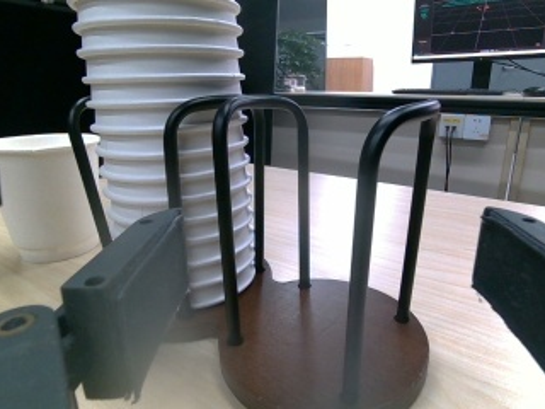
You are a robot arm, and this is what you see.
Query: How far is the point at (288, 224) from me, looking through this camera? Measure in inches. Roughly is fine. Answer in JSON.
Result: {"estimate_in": 15}
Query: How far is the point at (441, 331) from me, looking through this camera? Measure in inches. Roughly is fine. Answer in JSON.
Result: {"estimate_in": 8}
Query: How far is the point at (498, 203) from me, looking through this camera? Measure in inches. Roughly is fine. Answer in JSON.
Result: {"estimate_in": 16}
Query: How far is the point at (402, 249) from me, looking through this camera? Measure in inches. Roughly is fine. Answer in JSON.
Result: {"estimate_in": 12}
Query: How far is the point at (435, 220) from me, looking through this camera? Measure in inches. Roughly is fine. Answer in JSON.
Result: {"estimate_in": 15}
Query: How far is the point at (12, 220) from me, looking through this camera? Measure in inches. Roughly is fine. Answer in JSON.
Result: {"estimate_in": 12}
